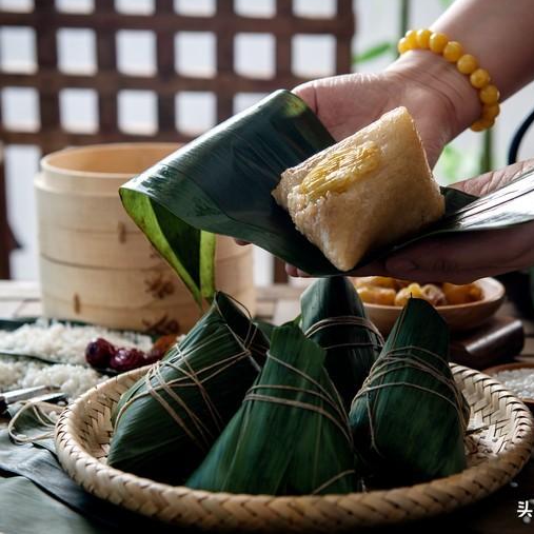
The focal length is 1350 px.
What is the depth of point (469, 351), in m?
0.895
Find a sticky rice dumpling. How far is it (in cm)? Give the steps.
Position in the image: (411, 406)
Edge pixels: (402, 483), (421, 300)
Apparent size = √((421 - 402)² + (483 - 300)²) = 184 px
True size ≈ 9.7 cm
Distance from the camera = focal length · true size / apparent size = 1350 · 9.7 / 184 = 71.2 cm
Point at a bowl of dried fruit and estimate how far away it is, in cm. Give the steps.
Position in the image: (436, 294)
Edge pixels: (360, 297), (502, 301)
Apparent size = √((502 - 360)² + (301 - 297)²) = 142 px
True size ≈ 9.8 cm
Distance from the camera = focal length · true size / apparent size = 1350 · 9.8 / 142 = 93.2 cm
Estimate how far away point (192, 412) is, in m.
0.717
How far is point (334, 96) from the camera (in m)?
0.906
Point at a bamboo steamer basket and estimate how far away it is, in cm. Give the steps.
Position in the image: (115, 246)
Edge pixels: (39, 173), (195, 320)
Apparent size = √((195 - 39)² + (320 - 173)²) = 214 px
True size ≈ 15.6 cm
Distance from the camera = focal length · true size / apparent size = 1350 · 15.6 / 214 = 98.4 cm
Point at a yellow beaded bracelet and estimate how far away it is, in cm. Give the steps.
Position in the image: (461, 65)
Edge pixels: (418, 30), (499, 111)
Apparent size = √((499 - 418)² + (111 - 30)²) = 115 px
True size ≈ 7.9 cm
Distance from the camera = focal length · true size / apparent size = 1350 · 7.9 / 115 = 92.7 cm
